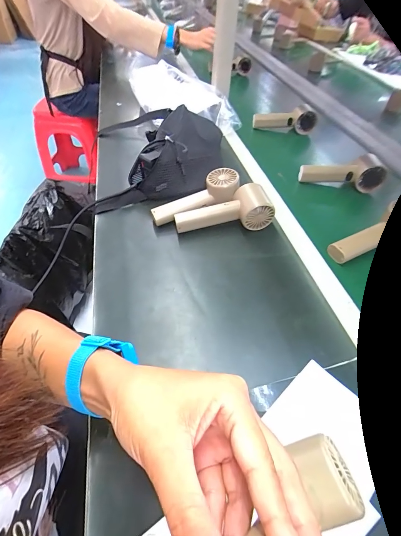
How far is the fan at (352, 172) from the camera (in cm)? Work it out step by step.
Endpoints: (299, 182), (385, 167)
True size ≈ 17.5 cm
Size in the image = sqrt((385 - 299)^2 + (182 - 167)^2) = 87 px
Focal length ≈ 280 px
Depth = focal length * true size / size in the image = 280 * 17.5 / 87 = 56.3 cm
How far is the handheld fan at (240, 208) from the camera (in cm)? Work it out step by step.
Endpoints: (178, 233), (266, 194)
True size ≈ 15.9 cm
Size in the image = sqrt((266 - 178)^2 + (233 - 194)^2) = 96 px
Depth = focal length * true size / size in the image = 280 * 15.9 / 96 = 46.4 cm
